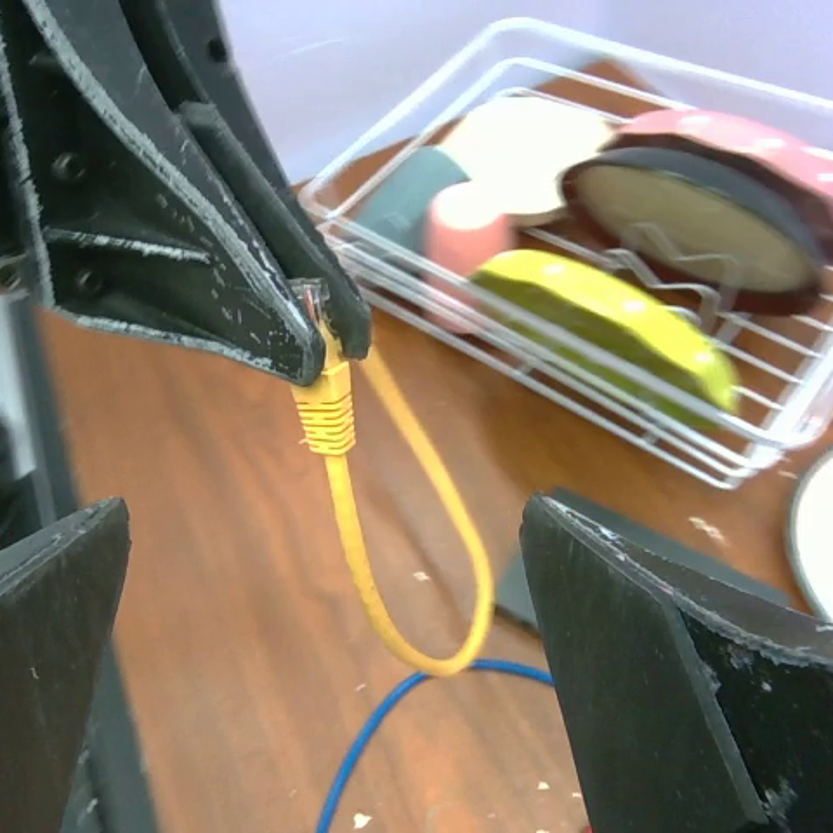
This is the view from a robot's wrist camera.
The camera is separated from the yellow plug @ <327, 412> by 7 inches.
